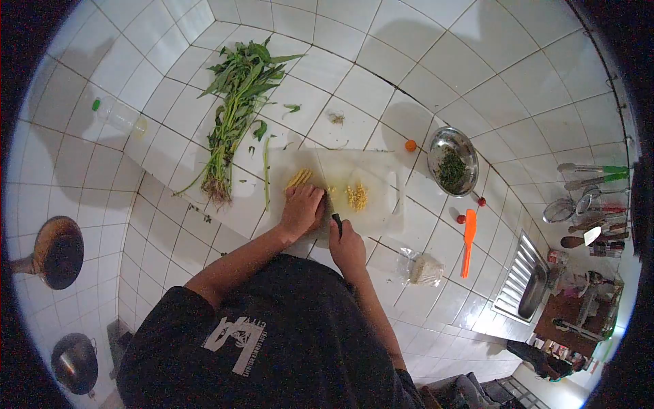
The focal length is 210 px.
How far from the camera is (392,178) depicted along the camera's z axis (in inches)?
22.13

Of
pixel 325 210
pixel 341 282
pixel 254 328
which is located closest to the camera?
pixel 254 328

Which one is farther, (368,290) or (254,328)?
(368,290)

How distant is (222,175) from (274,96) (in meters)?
0.266

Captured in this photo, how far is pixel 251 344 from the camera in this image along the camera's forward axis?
6.91 inches

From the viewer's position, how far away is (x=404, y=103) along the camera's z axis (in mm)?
569

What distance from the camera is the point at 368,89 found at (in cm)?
55.4

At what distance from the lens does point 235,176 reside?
517mm

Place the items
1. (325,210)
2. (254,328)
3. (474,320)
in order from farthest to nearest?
1. (474,320)
2. (325,210)
3. (254,328)

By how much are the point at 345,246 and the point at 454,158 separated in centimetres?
46.0

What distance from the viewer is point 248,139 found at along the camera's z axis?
515mm

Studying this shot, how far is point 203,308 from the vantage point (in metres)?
0.269

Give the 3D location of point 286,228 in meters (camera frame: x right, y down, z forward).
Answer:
(-0.092, 0.044, 0.476)

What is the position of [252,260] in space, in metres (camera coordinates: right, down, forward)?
(-0.145, 0.100, 0.386)

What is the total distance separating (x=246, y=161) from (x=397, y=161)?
41.9 cm

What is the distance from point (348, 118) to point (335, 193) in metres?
0.218

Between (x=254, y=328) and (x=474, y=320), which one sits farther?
(x=474, y=320)

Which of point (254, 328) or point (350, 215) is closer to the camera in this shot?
point (254, 328)

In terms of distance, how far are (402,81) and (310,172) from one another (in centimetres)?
41.8

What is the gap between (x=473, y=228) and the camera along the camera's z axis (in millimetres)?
603

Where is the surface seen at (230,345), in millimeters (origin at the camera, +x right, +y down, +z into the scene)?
(-100, 141, 167)

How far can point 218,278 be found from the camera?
32.9 cm

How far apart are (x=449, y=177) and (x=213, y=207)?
706 millimetres
